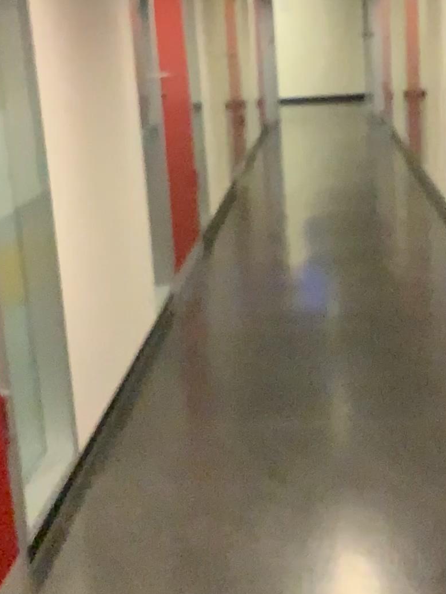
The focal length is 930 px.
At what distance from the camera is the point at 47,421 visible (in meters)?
2.55

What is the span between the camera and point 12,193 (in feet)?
8.03

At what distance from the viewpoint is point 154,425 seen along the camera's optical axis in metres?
3.04

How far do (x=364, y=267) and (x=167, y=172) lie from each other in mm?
1105

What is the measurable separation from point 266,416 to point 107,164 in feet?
3.27

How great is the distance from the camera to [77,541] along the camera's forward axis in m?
2.41

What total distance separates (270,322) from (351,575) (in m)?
1.83

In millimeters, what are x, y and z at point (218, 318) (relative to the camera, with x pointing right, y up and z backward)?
(-18, -90, -4013)

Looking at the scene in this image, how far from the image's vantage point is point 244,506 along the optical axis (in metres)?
2.50

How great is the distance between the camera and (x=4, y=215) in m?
2.40

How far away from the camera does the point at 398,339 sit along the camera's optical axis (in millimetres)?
3619

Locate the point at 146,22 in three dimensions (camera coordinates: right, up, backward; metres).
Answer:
(-0.34, 1.21, -4.03)

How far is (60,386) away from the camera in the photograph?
104 inches

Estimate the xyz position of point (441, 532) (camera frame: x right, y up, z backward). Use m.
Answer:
(0.54, -0.57, -2.30)

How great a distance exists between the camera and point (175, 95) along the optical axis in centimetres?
446
